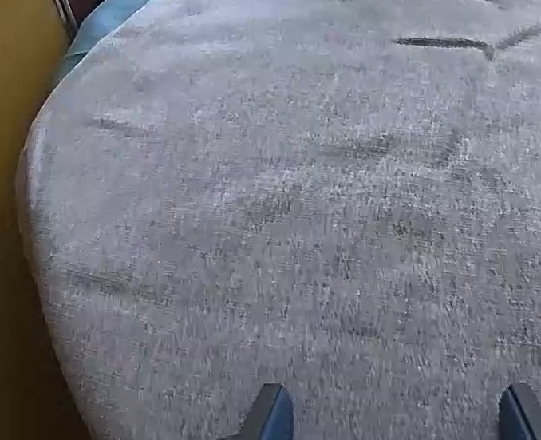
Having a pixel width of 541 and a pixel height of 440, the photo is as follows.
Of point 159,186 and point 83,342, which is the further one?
point 159,186

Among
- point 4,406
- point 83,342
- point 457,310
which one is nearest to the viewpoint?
point 457,310

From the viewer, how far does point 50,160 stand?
23.1cm

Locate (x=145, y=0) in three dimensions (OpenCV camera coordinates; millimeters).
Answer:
(-104, -168, 347)

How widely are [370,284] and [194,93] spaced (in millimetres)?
143

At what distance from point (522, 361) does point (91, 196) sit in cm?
17.9

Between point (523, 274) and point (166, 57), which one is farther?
point (166, 57)

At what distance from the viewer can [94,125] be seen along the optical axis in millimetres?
242

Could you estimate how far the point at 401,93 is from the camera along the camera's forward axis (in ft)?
0.684

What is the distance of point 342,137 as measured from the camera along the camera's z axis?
0.195 m

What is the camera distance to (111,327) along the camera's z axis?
159mm

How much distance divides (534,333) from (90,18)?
37.1 centimetres

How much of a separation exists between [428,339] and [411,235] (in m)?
0.039

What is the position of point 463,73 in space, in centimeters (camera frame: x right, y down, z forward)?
(8.8, -7.2, 21.3)

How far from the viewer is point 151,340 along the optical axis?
15.2cm

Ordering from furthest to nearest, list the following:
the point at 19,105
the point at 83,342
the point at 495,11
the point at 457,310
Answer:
1. the point at 19,105
2. the point at 495,11
3. the point at 83,342
4. the point at 457,310

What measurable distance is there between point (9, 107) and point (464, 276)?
319mm

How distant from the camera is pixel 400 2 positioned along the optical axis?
0.898 ft

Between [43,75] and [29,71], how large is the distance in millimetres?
16

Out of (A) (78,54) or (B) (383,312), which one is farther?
(A) (78,54)

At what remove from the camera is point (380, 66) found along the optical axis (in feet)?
0.741

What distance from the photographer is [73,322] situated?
16.4cm

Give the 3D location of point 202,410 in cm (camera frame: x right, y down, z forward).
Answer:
(-2.1, 5.3, 13.2)
